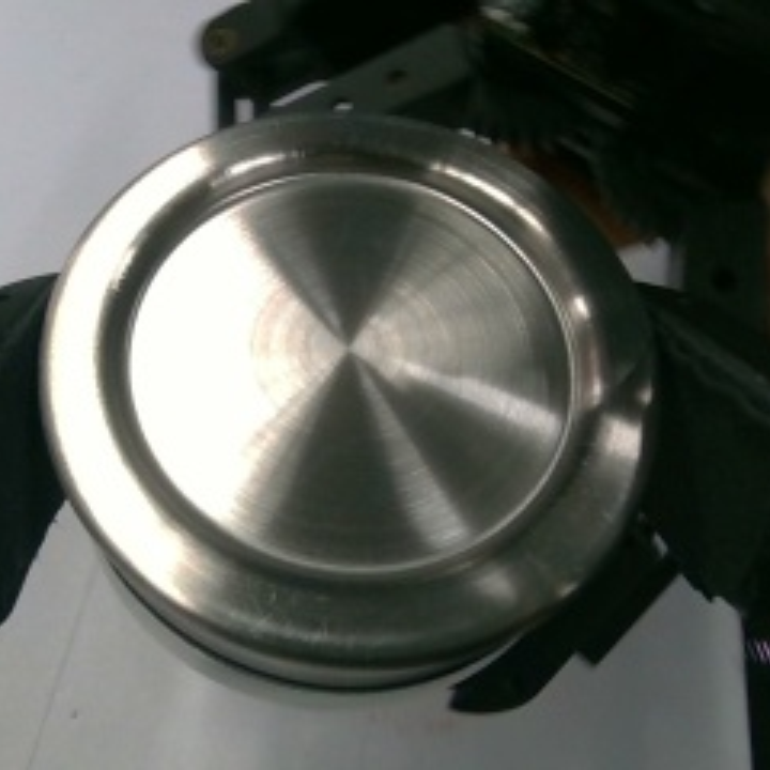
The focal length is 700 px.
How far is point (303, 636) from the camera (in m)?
0.070
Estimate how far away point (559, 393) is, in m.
0.082
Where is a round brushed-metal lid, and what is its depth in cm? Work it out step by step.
Location: (344, 357)
Edges: (46, 401), (646, 401)
Span in the image = 646 − 46 = 600 px
Real span ≈ 6.9 cm
Distance from the camera = focal length × real span / span in the image = 700 × 6.9 / 600 = 8.1 cm
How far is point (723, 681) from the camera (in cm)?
20.4
